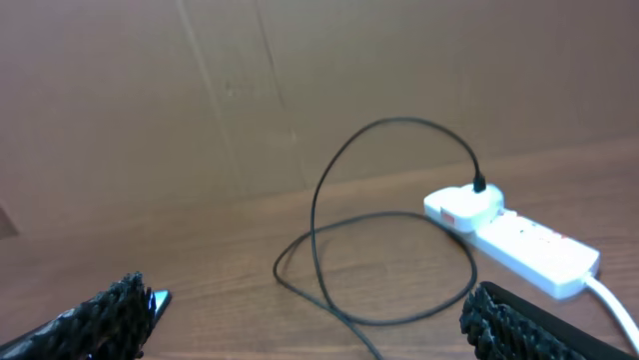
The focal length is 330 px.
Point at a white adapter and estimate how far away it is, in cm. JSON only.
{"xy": [546, 256], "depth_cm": 31.6}
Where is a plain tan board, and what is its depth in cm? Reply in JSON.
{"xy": [225, 21], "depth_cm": 57.5}
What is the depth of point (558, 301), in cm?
29.7
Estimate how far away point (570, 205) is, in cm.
41.2
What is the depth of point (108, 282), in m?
0.534
